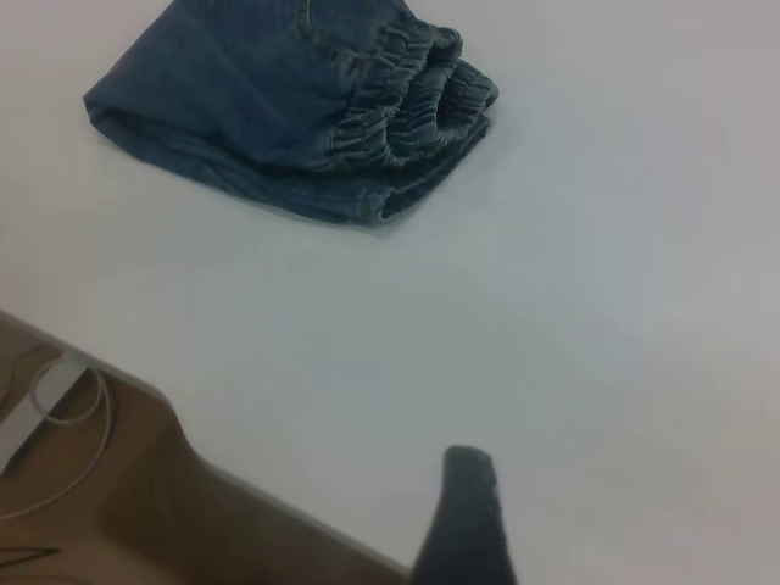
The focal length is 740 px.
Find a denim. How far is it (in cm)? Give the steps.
Pixel: (329, 110)
Endpoints: (88, 112), (483, 112)
Span in the image = 483 - 88 = 395 px
Real span ~ 28.4 cm
Distance = focal length * real span / span in the image = 740 * 28.4 / 395 = 53.2 cm
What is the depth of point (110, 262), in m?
0.50
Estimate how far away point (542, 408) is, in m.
0.43
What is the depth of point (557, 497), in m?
0.41
